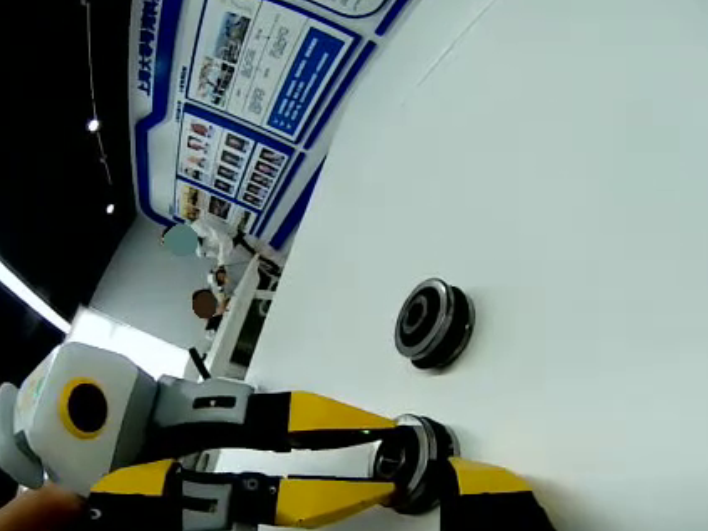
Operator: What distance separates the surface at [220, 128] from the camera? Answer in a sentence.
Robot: Measured from the camera, the surface at [220, 128] is 9.1 ft away.
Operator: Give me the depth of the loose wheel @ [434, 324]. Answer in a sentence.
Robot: The loose wheel @ [434, 324] appears at a camera distance of 0.5 ft.
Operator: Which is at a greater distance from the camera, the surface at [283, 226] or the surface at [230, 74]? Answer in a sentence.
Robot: Ranking the surface at [283, 226] and the surface at [230, 74] by depth, the farther comes out as the surface at [283, 226].
